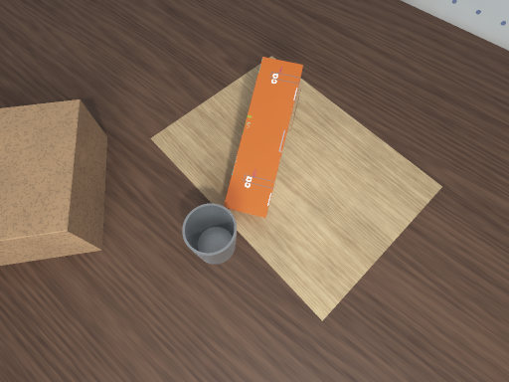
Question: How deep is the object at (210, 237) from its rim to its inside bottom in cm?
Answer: approximately 6.5 cm

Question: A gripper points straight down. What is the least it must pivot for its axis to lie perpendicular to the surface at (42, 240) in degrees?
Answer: approximately 90 degrees

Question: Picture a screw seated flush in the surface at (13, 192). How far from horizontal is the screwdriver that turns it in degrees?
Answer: approximately 90 degrees

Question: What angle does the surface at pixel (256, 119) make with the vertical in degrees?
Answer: approximately 71 degrees

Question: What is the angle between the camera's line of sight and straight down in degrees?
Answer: approximately 25 degrees

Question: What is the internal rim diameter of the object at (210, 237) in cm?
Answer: approximately 5.5 cm

